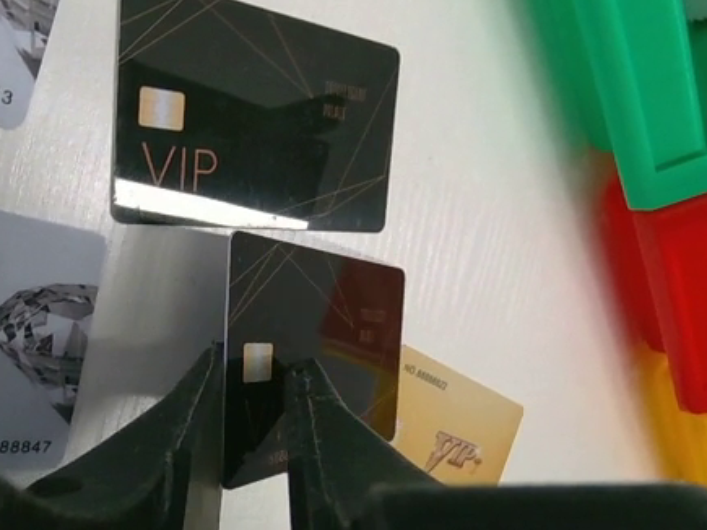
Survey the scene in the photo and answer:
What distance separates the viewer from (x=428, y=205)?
208 millimetres

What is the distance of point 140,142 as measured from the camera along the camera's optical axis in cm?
13.9

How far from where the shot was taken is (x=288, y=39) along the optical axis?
0.16 metres

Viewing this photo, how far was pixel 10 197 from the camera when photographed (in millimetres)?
122

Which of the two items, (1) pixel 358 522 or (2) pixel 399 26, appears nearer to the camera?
(1) pixel 358 522

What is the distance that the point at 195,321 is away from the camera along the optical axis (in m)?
0.15

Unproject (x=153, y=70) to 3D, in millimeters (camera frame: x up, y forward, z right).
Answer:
(43, 140, -44)

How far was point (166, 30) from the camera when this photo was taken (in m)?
0.14

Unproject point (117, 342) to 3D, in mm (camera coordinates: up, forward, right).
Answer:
(-18, 141, -54)

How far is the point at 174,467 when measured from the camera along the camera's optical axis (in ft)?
0.27

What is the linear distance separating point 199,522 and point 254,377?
56mm

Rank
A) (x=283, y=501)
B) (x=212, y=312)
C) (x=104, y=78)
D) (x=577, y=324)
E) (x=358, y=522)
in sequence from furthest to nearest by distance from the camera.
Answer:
(x=577, y=324)
(x=283, y=501)
(x=212, y=312)
(x=104, y=78)
(x=358, y=522)

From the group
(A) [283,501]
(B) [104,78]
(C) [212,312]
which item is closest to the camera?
(B) [104,78]

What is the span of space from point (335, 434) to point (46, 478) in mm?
40

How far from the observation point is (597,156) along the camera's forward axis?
276 mm

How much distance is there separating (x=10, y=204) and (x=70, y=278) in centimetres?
2.0

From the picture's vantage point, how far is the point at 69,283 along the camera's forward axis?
13.2cm

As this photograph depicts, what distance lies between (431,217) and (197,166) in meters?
0.09

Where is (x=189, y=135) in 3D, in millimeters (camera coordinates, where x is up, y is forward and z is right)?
(30, 147, -38)

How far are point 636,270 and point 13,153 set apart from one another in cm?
26.5

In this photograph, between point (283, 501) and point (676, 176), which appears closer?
point (283, 501)

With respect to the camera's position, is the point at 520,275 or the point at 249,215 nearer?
the point at 249,215

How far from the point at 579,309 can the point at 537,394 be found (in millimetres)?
42
